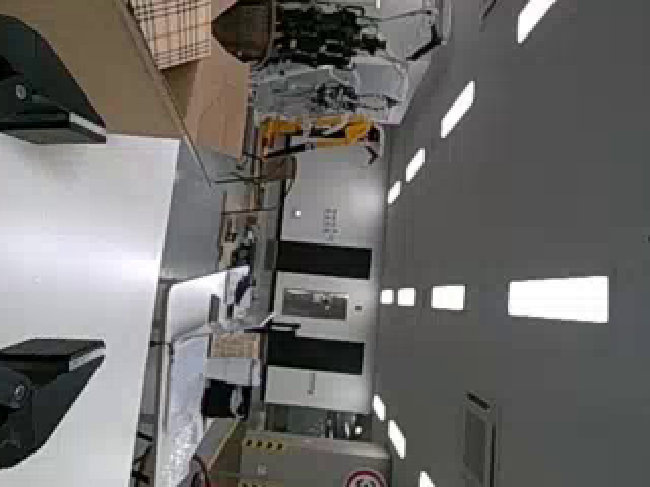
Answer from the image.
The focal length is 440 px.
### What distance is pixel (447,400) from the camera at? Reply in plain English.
I'd estimate 5.21 m.

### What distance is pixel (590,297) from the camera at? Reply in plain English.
I'd estimate 2.74 m.

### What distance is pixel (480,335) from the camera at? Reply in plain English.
I'd estimate 4.44 m.

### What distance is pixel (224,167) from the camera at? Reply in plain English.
I'd estimate 4.62 m.

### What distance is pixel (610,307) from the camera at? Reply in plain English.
I'd estimate 2.57 m.

